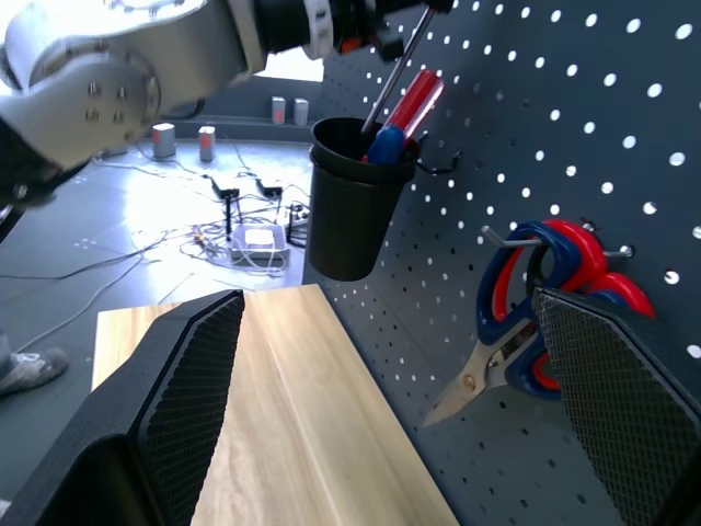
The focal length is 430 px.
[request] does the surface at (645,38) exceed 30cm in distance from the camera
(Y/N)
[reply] N
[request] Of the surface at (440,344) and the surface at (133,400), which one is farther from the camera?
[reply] the surface at (440,344)
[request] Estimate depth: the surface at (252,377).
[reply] 46.6cm
